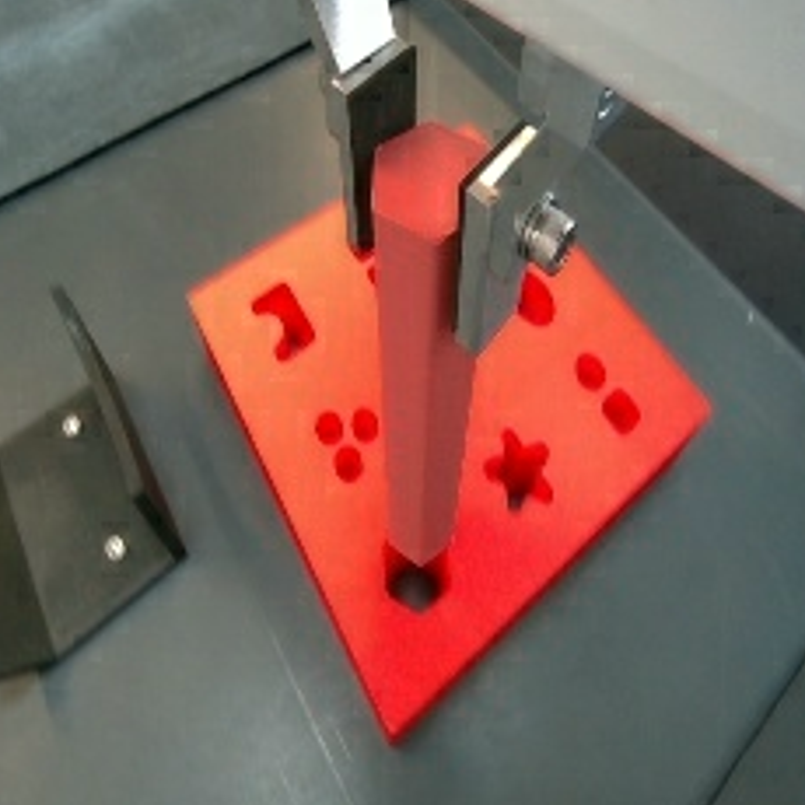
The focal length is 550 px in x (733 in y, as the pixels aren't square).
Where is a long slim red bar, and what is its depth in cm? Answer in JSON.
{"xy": [425, 376], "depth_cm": 15.6}
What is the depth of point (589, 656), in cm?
30.5
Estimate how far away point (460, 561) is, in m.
0.275
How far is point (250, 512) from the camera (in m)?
0.334
